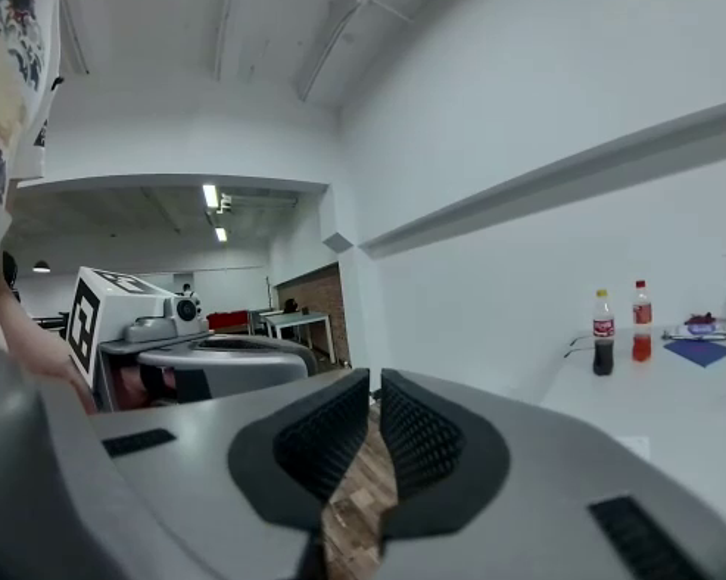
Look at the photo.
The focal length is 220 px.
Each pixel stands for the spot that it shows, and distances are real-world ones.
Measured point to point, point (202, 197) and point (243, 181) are 3.20m apart.
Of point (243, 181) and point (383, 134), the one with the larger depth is point (243, 181).
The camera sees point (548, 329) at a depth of 0.90m.
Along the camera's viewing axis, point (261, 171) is 1.72m out.
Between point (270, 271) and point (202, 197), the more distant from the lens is point (270, 271).
